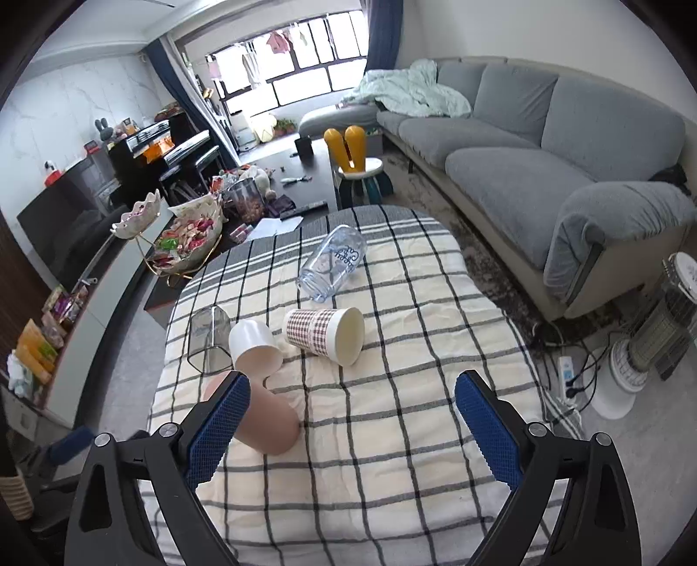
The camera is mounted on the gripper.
Input: Please tell me the depth of the spot at (x=198, y=138) as seen from the camera.
Output: ~219.9 cm
Input: Estimate depth: the spot at (x=388, y=462).
Output: ~24.7 cm
Input: What's the z-distance of the spot at (x=509, y=147) from the camera?
Output: ~92.2 cm
Input: Give me the range from the camera to the spot at (x=468, y=204).
Output: ~97.3 cm
Input: Work out how far the spot at (x=423, y=311) is from the camera's viewpoint.
Output: ~36.5 cm
Input: What is the distance between the camera and the spot at (x=221, y=288)?
Output: ~49.9 cm
Input: Measure the straight-line distance from the spot at (x=221, y=288) to the spot at (x=441, y=326).
Output: ~41.8 cm
